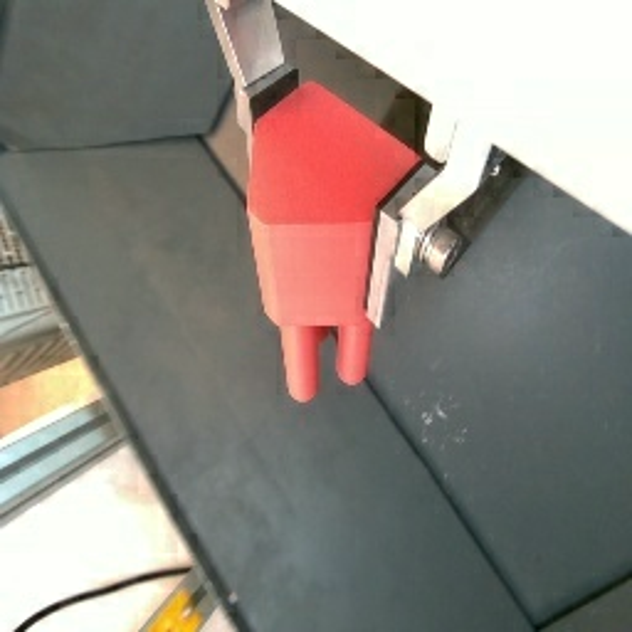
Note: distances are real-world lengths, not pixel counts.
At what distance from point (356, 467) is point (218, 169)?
0.985 feet

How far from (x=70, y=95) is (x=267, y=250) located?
0.42m

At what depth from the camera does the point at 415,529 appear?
37.7 centimetres

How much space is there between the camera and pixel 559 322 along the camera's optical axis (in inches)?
12.90

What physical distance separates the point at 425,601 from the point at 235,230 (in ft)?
1.13

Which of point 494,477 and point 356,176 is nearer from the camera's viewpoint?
point 356,176

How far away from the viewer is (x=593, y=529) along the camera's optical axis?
13.41 inches

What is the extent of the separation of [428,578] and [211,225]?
13.97 inches

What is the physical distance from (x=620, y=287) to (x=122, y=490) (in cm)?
50.7

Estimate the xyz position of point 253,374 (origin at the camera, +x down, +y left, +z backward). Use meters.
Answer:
(0.045, 0.057, -0.397)

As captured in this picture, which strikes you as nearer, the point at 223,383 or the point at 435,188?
the point at 435,188

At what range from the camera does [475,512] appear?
386 millimetres

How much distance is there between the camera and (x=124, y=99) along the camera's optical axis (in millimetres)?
423

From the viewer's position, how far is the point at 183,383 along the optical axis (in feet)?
1.27

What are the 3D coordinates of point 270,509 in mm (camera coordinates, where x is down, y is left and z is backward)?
(139, 37, -367)

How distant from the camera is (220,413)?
38.4cm

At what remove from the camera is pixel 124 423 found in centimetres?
38.1

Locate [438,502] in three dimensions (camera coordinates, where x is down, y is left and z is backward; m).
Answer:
(0.141, -0.130, -0.386)

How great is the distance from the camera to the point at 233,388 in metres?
0.39

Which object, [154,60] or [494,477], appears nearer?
[494,477]

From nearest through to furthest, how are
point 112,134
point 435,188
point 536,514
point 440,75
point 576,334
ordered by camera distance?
point 440,75
point 435,188
point 576,334
point 536,514
point 112,134

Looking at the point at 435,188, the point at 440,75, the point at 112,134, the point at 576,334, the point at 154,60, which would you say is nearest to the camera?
the point at 440,75

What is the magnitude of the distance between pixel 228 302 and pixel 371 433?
0.18 metres
